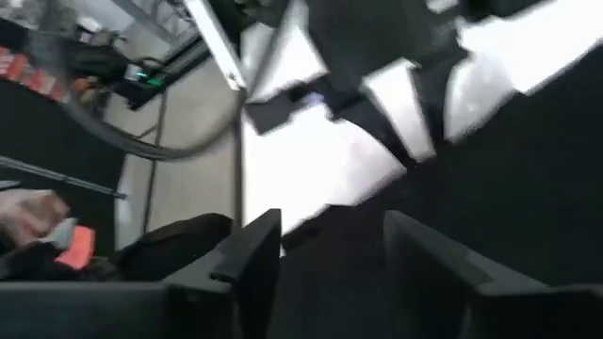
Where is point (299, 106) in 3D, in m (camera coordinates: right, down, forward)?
(-0.003, -0.043, 0.205)

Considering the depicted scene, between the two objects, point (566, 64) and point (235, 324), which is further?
point (566, 64)

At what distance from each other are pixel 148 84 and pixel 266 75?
0.819ft

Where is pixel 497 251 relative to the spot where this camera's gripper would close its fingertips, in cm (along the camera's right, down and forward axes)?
(11.8, 3.5, 9.2)

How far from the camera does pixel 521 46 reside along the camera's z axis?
0.256 metres

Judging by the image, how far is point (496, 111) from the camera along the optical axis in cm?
23.7

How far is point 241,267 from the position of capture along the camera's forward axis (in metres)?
0.064

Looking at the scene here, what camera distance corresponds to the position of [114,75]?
52.0 centimetres

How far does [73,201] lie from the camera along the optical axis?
1.883 m

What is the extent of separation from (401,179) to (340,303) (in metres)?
0.114

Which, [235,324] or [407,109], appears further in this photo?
[407,109]

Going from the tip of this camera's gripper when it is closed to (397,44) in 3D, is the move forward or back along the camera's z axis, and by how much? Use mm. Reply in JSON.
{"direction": "forward", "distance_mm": 62}

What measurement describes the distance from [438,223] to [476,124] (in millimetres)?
89

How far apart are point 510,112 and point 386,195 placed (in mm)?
112

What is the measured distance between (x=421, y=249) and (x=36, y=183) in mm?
2302

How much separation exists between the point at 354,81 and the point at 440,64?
5.1 centimetres

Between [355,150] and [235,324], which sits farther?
[355,150]

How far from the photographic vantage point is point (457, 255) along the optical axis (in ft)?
0.231

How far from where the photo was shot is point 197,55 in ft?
1.677

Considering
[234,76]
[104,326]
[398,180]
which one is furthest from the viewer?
[234,76]

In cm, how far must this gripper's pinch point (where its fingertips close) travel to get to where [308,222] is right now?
18.8

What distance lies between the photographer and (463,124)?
0.840 ft

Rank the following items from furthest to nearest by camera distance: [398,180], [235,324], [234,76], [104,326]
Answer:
1. [234,76]
2. [398,180]
3. [235,324]
4. [104,326]

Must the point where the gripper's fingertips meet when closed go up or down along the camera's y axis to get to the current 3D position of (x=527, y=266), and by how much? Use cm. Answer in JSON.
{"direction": "down", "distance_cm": 4.1}

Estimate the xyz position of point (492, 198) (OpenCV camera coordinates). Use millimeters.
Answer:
(134, 19, 214)

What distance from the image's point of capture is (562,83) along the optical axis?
21.9cm

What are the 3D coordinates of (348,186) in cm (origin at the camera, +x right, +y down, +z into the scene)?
(4.3, 1.6, 29.4)
